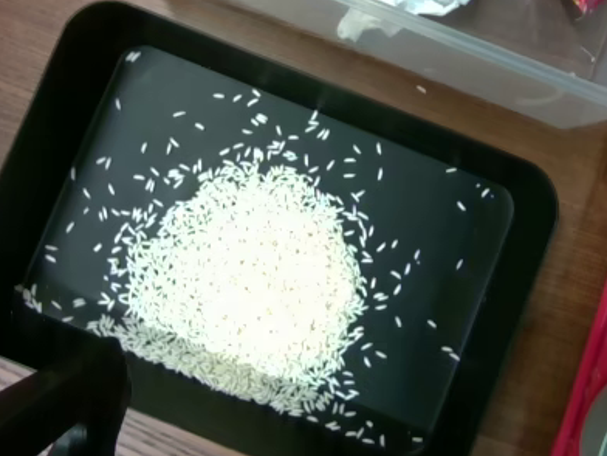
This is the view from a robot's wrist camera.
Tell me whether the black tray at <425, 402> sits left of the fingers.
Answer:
No
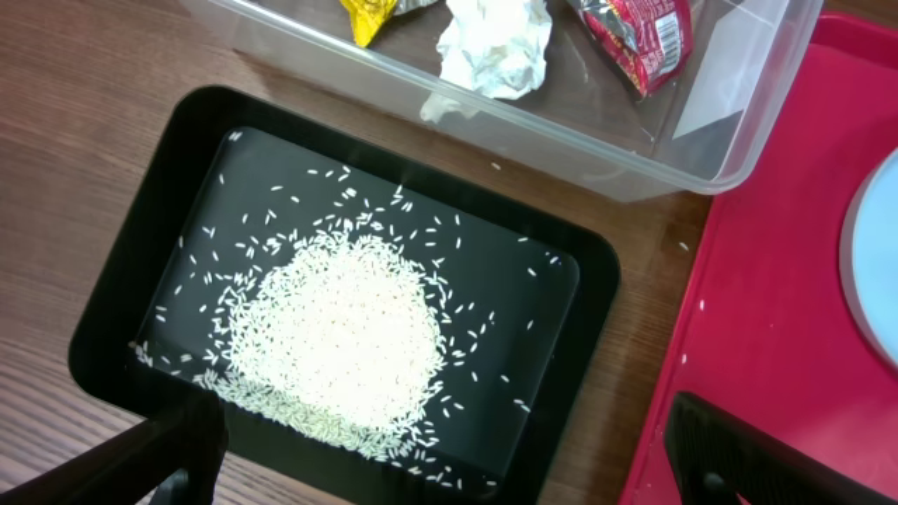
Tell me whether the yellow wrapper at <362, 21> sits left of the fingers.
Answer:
Yes
